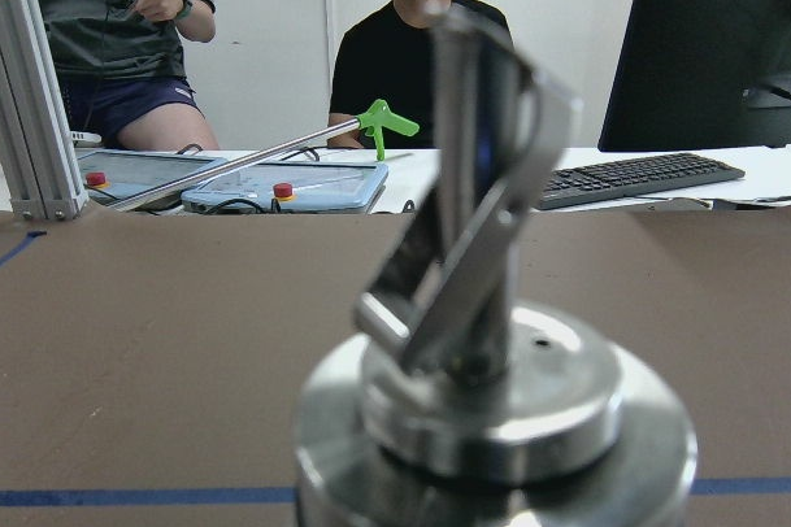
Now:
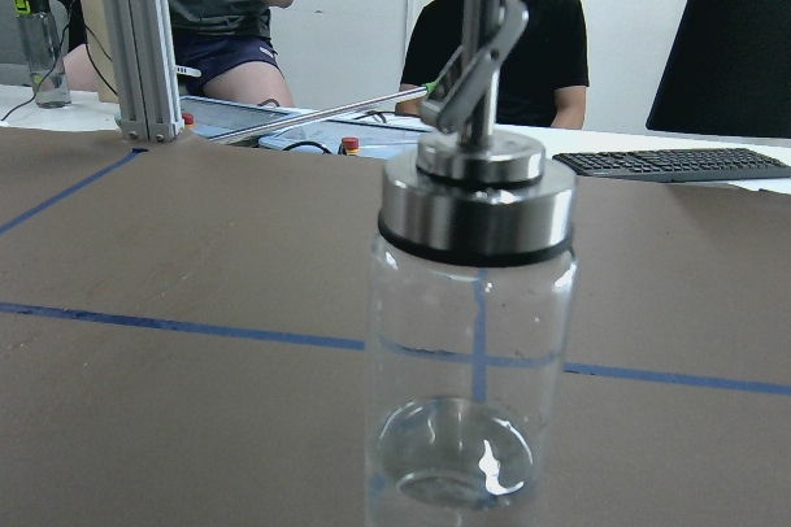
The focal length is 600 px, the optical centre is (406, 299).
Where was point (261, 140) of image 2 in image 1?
[184, 195]
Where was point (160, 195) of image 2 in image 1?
[61, 294]
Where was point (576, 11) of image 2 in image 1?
[500, 26]
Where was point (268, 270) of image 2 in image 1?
[198, 389]
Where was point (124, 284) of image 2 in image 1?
[11, 438]
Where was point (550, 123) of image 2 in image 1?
hidden
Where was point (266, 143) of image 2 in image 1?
[190, 197]
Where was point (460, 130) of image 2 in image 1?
moved
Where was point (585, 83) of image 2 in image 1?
hidden
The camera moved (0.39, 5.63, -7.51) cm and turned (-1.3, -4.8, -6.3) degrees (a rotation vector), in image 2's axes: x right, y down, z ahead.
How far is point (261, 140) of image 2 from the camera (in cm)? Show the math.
Match in image 1: (184, 195)
Lens distortion: small
With the camera's turn undone = (184, 195) rotated by (1.3, 4.8, 6.3) degrees = (252, 163)
Shift in y = 163 - 140 = 23 px
Pixels from centre = 163 - 299 = -136 px
Depth = (focal length × move down - pixels from centre × move ahead) / shift = (600 × 5.63 - (-136) × (-7.51)) / 23 = (3378 - 1021.36) / 23 = 2356.64 / 23 = 102.5 cm
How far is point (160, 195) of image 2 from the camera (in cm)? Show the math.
Match in image 1: (61, 294)
Lens distortion: small
With the camera's turn undone = (61, 294) rotated by (1.3, 4.8, 6.3) degrees = (128, 247)
Shift in y = 247 - 195 = 52 px
Pixels from centre = 247 - 299 = -52 px
Depth = (focal length × move down - pixels from centre × move ahead) / shift = (600 × 5.63 - (-52) × (-7.51)) / 52 = (3378 - 390.52) / 52 = 2987.48 / 52 = 57.5 cm
